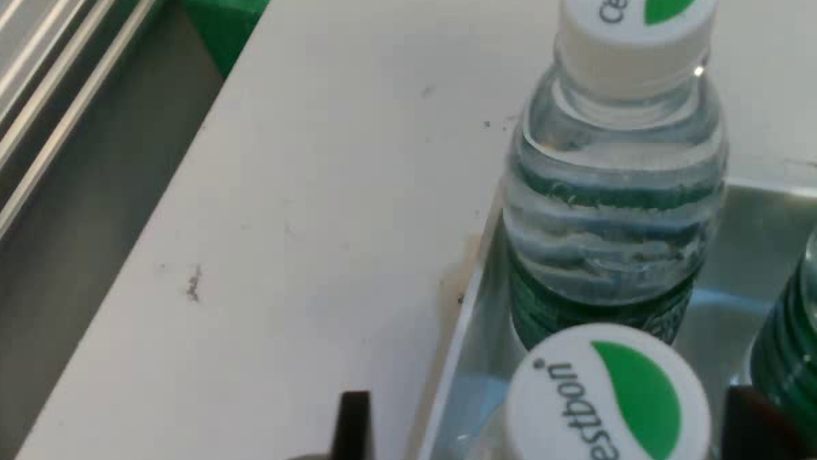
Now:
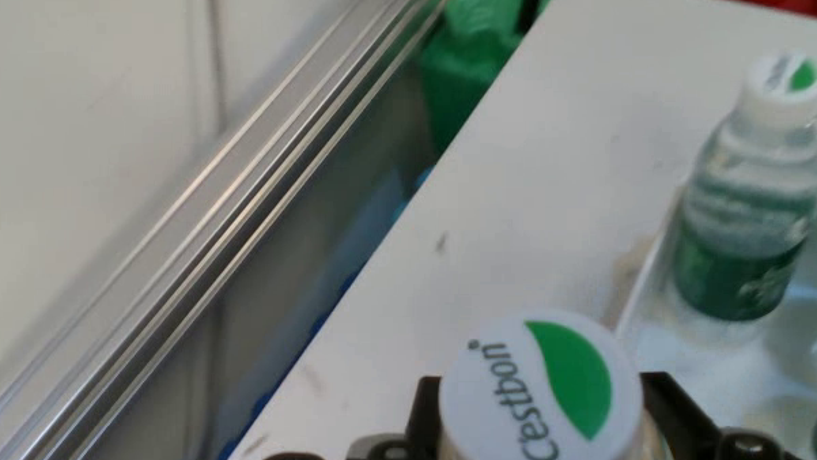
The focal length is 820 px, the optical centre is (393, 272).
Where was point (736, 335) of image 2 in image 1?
hidden
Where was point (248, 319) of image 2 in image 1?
[23, 364]
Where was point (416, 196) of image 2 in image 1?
[155, 209]
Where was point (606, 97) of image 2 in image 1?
[413, 27]
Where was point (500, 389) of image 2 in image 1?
moved
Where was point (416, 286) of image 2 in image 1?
[159, 354]
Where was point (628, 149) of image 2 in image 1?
[448, 101]
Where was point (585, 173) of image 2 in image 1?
[391, 146]
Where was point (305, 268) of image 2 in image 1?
[99, 282]
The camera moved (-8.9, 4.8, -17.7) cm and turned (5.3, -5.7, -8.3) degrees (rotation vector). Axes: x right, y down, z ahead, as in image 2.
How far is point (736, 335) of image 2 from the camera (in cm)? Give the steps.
Match in image 1: hidden, so can't triangulate
Estimated depth ~ 46.7 cm
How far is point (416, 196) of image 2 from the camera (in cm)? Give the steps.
Match in image 1: (155, 209)
Lens distortion: small
With the camera's turn undone = (155, 209) rotated by (-5.3, 5.7, 8.3) degrees = (248, 258)
Disparity in x = 248 - 416 = -168 px
Pixels from centre = 248 - 393 = -145 px
Depth = (focal length * move right - pixels from centre * move ahead) / disparity = (820 * (-8.9) - (-145) * (-17.7)) / (-168) = (-7298 - 2566.5) / (-168) = -9864.5 / (-168) = 58.7 cm
